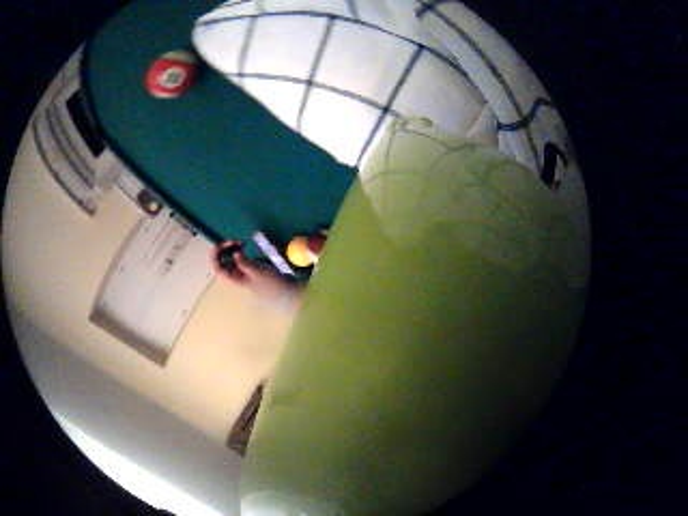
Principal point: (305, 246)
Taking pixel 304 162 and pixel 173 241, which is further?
pixel 173 241

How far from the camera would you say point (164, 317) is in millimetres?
1946

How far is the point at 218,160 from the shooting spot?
0.224m

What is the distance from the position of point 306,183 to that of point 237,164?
0.363 ft

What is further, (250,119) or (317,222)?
(317,222)

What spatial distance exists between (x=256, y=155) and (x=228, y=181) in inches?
4.56

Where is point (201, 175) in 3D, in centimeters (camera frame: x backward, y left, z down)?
(-29.5, 21.8, -15.0)

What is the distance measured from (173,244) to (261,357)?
221.0cm

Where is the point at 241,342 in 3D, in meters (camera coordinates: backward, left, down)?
(-2.189, 0.952, 1.453)

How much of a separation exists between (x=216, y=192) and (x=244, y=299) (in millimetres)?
2383

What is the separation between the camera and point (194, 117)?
0.512 ft

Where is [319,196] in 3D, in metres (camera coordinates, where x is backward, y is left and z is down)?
(-0.195, -0.017, -0.061)

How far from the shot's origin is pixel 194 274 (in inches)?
89.57

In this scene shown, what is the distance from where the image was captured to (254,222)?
361mm

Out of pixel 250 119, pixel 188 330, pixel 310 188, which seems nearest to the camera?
pixel 250 119

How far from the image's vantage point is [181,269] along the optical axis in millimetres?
2175

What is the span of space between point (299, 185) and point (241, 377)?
291.6 centimetres

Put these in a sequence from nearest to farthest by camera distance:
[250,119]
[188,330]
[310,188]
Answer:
1. [250,119]
2. [310,188]
3. [188,330]

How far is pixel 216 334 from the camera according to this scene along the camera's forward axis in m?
2.120

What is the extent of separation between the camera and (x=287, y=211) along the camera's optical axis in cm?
26.0

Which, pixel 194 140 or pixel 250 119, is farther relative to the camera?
pixel 194 140

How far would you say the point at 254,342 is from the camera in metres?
2.239

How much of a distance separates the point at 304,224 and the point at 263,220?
4.14 inches
